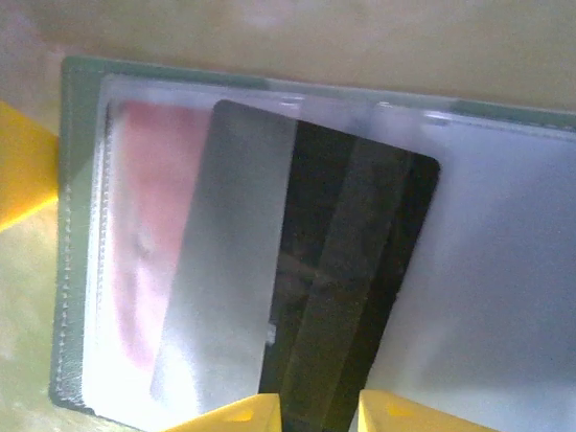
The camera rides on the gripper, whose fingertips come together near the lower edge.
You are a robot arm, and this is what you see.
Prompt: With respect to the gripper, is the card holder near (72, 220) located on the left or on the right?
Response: left

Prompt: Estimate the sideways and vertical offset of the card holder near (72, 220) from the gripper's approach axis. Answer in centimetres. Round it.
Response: left: 7 centimetres / up: 3 centimetres

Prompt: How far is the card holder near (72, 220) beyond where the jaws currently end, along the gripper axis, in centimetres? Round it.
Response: 4 centimetres

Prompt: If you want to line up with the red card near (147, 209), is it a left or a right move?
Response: left

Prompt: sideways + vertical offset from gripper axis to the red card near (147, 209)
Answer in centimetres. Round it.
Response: left: 5 centimetres / up: 4 centimetres

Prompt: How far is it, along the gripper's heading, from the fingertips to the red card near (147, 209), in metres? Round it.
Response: 0.04 metres

